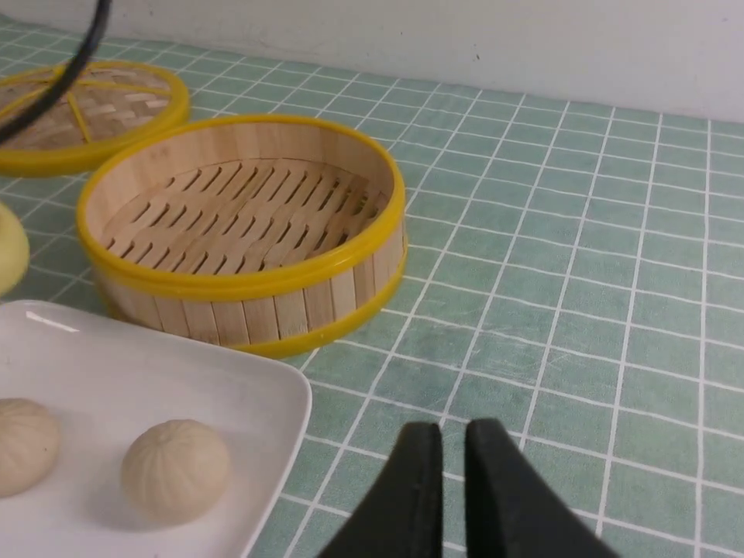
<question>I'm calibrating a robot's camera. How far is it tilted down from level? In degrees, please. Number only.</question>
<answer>37</answer>
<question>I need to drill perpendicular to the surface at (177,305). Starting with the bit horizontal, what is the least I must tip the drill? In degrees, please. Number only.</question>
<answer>1</answer>
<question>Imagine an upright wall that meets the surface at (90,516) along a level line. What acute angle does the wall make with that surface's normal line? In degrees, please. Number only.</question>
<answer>2</answer>
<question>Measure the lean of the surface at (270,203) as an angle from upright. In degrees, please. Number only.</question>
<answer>89</answer>
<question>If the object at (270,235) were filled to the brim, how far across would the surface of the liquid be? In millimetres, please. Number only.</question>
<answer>221</answer>
